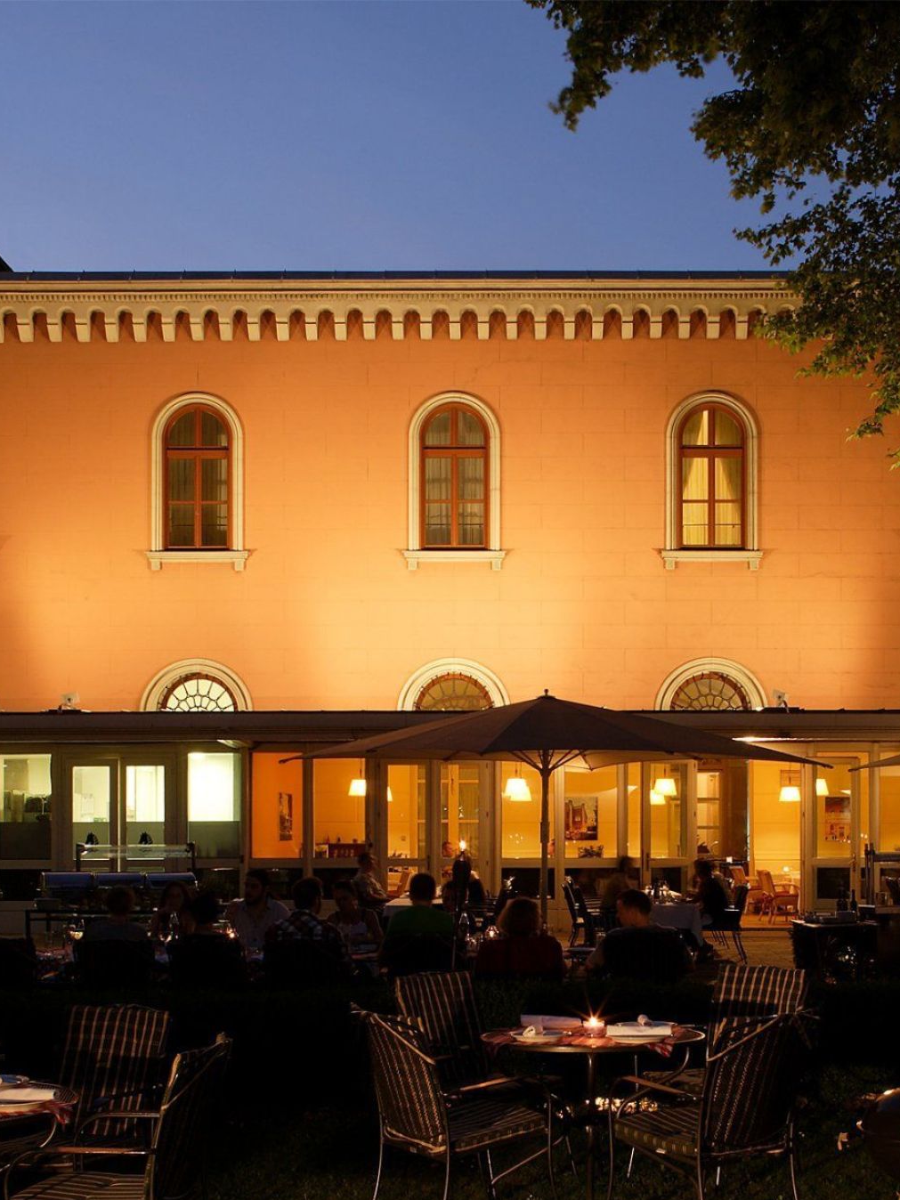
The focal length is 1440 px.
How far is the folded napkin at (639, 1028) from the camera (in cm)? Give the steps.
Edge pixels: (606, 1031), (673, 1028)
True size: about 34.1 cm
Size in pixels = sqrt((673 - 606)^2 + (1031 - 1028)^2) = 67 px
Distance = focal length * true size / size in pixels = 1440 * 34.1 / 67 = 732.9 cm
